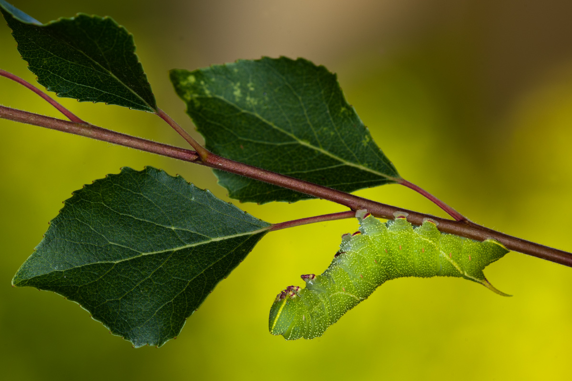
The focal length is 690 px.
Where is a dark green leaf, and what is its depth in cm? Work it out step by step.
Position in the image: (140, 251)
Edge pixels: (14, 277), (266, 231)
Span in pixels = sqrt((266 - 14)^2 + (277 - 231)^2) = 256 px
True span: about 5.6 cm
Depth = focal length * true span / span in pixels = 690 * 5.6 / 256 = 15.1 cm
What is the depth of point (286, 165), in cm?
15.4
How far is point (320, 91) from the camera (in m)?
0.147
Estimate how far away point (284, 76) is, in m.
0.144
